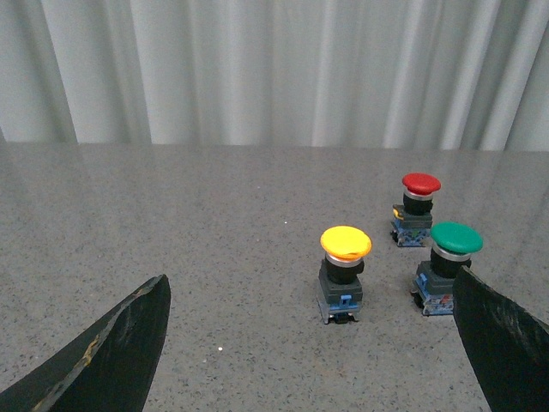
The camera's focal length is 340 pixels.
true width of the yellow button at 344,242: 0.037m
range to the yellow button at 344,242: 0.257m
